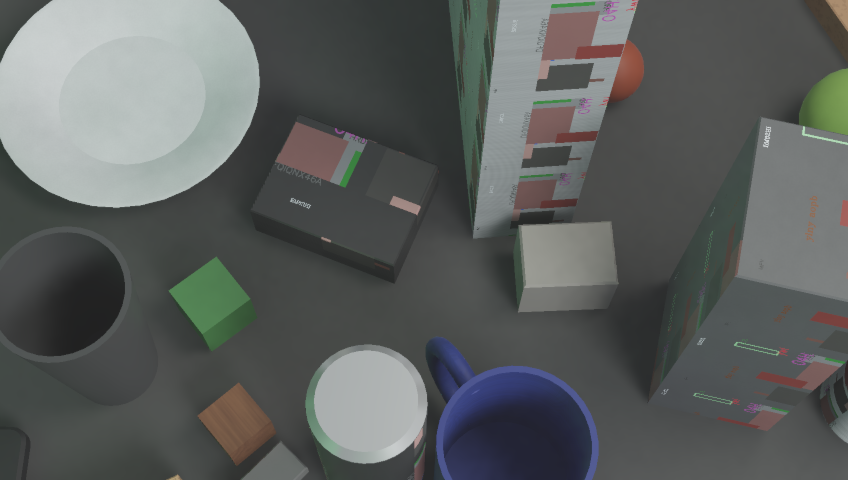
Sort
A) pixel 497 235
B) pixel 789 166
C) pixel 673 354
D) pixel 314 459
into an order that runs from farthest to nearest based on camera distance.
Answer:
pixel 497 235 → pixel 314 459 → pixel 673 354 → pixel 789 166

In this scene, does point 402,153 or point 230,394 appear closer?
point 230,394

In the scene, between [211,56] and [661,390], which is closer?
[661,390]

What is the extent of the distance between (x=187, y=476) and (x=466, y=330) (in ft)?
0.559

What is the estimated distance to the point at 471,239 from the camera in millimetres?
698

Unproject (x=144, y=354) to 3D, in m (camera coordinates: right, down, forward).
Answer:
(-0.143, 0.059, 0.623)

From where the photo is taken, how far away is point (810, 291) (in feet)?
1.568

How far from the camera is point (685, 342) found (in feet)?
1.877

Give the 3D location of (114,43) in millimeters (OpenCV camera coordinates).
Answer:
(-189, -120, 741)

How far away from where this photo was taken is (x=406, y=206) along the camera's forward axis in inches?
26.52

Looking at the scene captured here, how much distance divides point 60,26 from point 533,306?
0.332 metres

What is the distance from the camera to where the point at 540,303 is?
0.667 m

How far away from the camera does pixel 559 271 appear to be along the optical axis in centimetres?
64.5

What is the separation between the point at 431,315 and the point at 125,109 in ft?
0.731

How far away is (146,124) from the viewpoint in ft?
2.362

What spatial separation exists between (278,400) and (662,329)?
0.214 meters

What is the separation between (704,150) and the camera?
72.1 cm

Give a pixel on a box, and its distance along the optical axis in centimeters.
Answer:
(761,283), 48.0 centimeters
